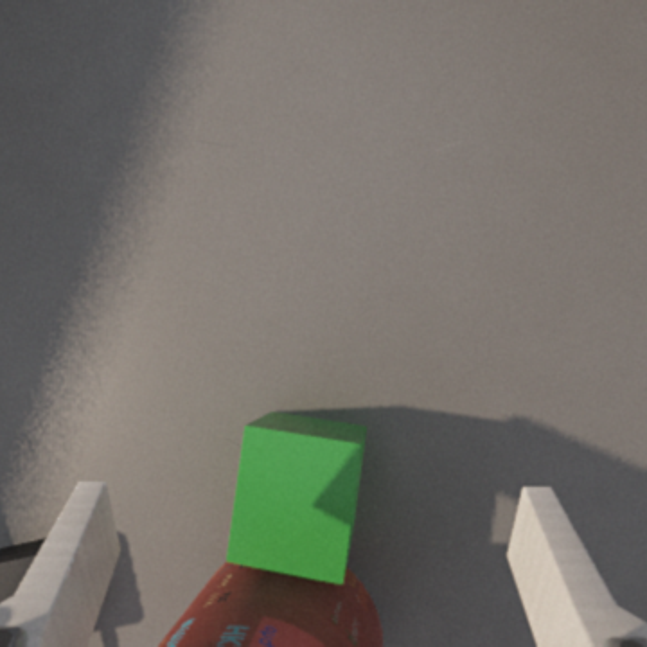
nearest to tool tip (the spot at x=444, y=398 vs the block at x=297, y=495)	block at x=297, y=495
L/R offset from the jaws to the spot at x=344, y=543 (inches; count right as positive)	+0.4
camera range to the spot at x=344, y=543 (inches)	6.8
